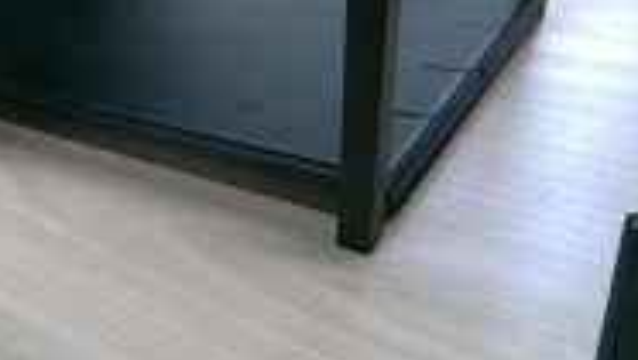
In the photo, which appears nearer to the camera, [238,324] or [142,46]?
[238,324]

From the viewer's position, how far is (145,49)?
0.701 feet

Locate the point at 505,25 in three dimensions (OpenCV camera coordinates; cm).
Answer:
(5.1, -4.4, 22.5)

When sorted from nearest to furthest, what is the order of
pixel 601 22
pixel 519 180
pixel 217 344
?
pixel 217 344 < pixel 519 180 < pixel 601 22

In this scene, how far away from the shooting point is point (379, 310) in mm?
137

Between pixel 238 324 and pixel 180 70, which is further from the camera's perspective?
pixel 180 70

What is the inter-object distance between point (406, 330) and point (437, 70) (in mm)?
89

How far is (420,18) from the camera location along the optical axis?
0.228 m

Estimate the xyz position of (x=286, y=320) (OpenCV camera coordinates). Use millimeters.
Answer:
(-6, 25, 133)

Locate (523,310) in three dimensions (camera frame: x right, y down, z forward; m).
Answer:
(0.034, 0.023, 0.139)

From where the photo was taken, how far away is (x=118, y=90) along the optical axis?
0.629 feet

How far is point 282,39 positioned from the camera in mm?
218

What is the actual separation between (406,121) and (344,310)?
57mm

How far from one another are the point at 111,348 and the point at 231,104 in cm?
7.7

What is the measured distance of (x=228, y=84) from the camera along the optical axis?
0.636 feet

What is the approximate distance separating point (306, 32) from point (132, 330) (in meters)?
0.120

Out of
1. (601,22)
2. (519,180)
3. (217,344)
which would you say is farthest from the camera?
(601,22)

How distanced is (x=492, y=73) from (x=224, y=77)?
0.237 feet

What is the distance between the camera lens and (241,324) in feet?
0.433

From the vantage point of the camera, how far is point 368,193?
14.1cm

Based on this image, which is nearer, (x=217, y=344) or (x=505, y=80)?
(x=217, y=344)

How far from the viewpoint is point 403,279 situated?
5.67 inches

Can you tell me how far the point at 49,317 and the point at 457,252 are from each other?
79mm
